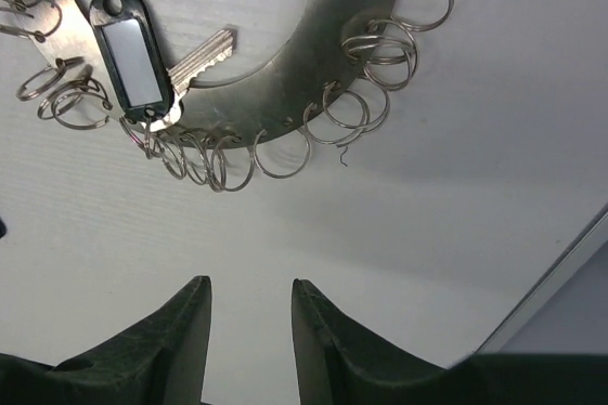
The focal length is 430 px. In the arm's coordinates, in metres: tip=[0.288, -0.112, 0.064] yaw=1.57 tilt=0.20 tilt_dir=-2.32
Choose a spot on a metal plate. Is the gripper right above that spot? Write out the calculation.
Metal plate: at (269, 100)
Spot straight below the gripper: (271, 187)
Gap right in the image: about -0.002 m
Gap up in the image: about 0.043 m
Image right, in the arm's axes = (cos(yaw), sin(yaw)) = (cos(1.57), sin(1.57)) = (0.001, 1.000)
Image up, in the arm's axes = (-sin(yaw), cos(yaw)) = (-1.000, 0.001)
Move = gap right * image right + gap up * image up = -0.002 * (0.001, 1.000) + 0.043 * (-1.000, 0.001) = (-0.043, -0.002) m
Goal = tip + move = (0.288, -0.112) + (-0.043, -0.002) = (0.245, -0.114) m
Distance to move = sqrt((-0.043)^2 + (-0.002)^2) = 0.043 m
Lined up (within 0.02 m)? 0.043 >= 0.02, so no
